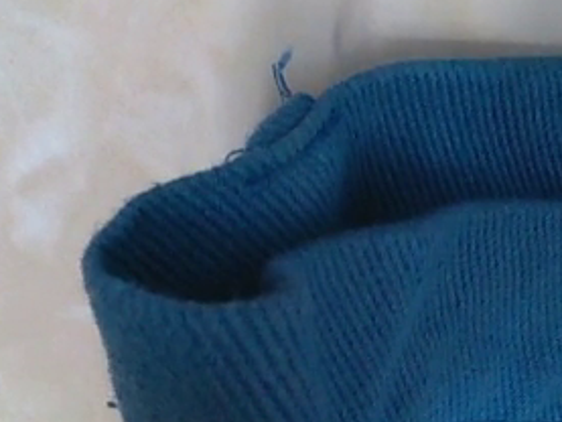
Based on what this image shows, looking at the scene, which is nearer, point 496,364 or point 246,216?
point 246,216

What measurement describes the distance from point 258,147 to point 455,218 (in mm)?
30

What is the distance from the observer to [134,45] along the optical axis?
107 mm

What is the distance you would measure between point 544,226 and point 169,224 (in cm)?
5.7

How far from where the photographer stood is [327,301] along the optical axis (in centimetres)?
9.1

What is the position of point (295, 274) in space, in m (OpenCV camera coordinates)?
(0.002, 0.007, 0.086)

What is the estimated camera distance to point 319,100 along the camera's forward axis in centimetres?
10.9

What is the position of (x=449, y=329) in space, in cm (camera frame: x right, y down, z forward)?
(2.5, 1.8, 11.8)

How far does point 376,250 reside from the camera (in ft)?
0.327

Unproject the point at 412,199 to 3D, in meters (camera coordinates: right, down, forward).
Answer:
(0.019, -0.001, 0.117)

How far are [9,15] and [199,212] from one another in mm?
36

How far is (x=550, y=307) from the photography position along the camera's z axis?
12.2cm

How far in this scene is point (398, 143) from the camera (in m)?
0.114

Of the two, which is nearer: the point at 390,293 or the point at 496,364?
the point at 390,293

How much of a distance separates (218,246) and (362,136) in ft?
0.095

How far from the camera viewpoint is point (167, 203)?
9.3 centimetres

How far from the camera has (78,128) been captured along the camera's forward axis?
0.109 meters

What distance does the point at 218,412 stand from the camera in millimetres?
78

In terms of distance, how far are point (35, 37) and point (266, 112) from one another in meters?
0.031

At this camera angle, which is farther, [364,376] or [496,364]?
[496,364]
